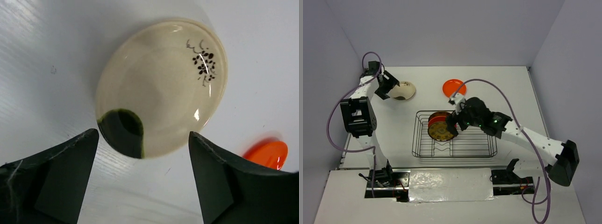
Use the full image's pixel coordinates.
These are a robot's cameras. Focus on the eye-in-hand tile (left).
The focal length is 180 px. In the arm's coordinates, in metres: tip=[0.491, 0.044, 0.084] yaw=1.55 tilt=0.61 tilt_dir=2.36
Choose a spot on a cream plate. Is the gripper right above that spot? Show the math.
Cream plate: at (164, 89)
Spot straight below the gripper: (121, 108)
Offset right in the image ≈ 0.051 m
Offset up in the image ≈ 0.014 m
Image right, in the arm's axes = (cos(yaw), sin(yaw)) = (cos(1.55), sin(1.55)) = (0.021, 1.000)
Image up, in the arm's axes = (-sin(yaw), cos(yaw)) = (-1.000, 0.021)
Move = offset right × image right + offset up × image up = 0.051 × (0.021, 1.000) + 0.014 × (-1.000, 0.021) = (-0.013, 0.051) m
Target = tip + move = (0.491, 0.044) + (-0.013, 0.051) = (0.478, 0.095) m
Distance to move = √((-0.013)² + 0.051²) = 0.053 m
Lined up (within 0.02 m)? 0.053 ≥ 0.02, so no
